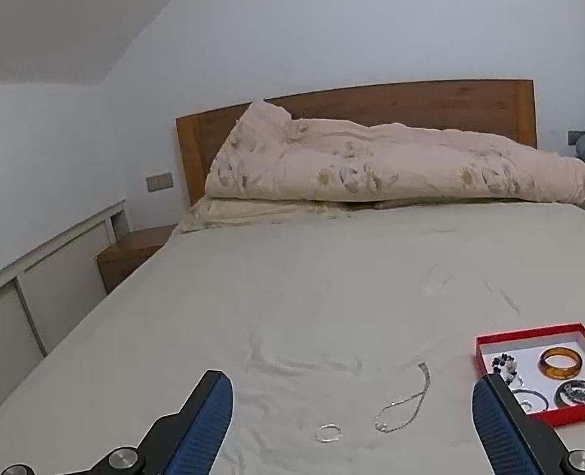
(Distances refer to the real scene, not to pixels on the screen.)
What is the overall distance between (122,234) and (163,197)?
13.16 inches

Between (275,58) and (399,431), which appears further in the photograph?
(275,58)

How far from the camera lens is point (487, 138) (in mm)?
1625

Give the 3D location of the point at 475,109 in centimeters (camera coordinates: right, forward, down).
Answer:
(87.2, 176.7, -64.8)

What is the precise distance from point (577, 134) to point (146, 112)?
2345 millimetres

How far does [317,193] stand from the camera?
1.601 meters

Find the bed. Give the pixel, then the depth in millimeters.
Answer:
(344, 297), 918 millimeters

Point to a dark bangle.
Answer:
(579, 392)

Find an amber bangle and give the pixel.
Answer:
(561,363)

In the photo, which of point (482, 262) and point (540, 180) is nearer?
point (482, 262)

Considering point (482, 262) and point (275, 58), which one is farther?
point (275, 58)

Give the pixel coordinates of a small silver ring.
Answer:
[329,432]

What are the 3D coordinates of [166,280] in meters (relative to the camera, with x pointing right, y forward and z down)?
(-0.401, 1.234, 0.130)

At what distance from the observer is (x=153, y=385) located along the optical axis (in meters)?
0.697

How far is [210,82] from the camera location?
1984 mm

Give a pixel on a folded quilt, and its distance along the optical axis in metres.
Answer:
[390,165], 1.540 metres

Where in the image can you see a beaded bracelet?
(505, 363)

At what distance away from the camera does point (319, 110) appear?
190.5 centimetres

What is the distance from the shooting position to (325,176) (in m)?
1.591

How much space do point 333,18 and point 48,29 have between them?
4.367ft

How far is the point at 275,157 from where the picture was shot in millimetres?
1740

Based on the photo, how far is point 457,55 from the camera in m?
1.742

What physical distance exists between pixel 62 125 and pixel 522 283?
2.006m
